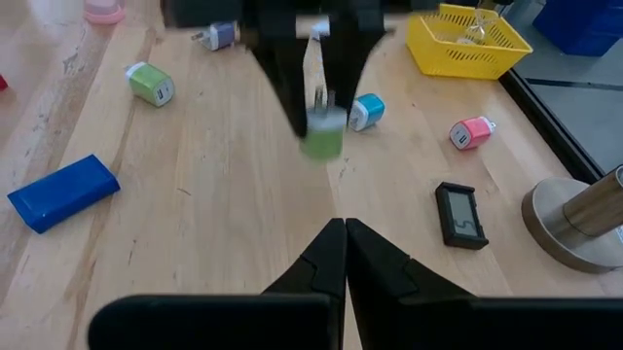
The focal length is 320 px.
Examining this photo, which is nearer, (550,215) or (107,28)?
(550,215)

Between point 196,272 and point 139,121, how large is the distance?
0.558 feet

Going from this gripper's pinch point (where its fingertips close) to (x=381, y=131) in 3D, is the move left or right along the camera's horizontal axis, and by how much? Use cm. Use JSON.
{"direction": "right", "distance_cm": 6.7}

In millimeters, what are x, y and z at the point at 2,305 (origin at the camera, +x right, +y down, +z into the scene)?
(-198, 82, 200)

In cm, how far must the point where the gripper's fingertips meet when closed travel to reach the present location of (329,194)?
18.7

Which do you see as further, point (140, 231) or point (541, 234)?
point (541, 234)

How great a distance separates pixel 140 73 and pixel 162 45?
0.103 metres

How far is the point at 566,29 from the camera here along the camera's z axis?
2485 mm

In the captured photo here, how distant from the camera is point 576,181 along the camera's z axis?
33.4 cm

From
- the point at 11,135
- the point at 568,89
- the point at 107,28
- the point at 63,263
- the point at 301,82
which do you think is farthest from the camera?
the point at 568,89

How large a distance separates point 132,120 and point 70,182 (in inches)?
3.61

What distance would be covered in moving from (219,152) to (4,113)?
0.197 metres

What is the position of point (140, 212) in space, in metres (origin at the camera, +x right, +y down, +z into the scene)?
(-0.139, 0.029, 0.253)

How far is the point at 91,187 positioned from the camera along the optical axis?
0.242 meters

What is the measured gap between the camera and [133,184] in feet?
0.878

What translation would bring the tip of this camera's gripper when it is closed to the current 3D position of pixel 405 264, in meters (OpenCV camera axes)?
(0.010, 0.001, -0.039)

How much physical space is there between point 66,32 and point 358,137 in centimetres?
36.6

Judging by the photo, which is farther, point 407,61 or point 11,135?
point 407,61

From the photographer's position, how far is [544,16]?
8.641 ft

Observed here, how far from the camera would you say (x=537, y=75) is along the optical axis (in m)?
2.247

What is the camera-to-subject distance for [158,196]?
10.40 inches

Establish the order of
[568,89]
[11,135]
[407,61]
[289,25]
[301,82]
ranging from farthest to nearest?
[568,89], [407,61], [11,135], [301,82], [289,25]

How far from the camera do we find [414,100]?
40.9 cm

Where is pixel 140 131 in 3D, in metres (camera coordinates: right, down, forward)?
(-0.166, -0.043, 0.302)

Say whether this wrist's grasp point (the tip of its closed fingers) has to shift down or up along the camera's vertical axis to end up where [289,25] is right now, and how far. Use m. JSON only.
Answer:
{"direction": "up", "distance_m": 0.104}

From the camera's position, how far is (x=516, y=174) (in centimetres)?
35.9

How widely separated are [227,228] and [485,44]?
1.597 ft
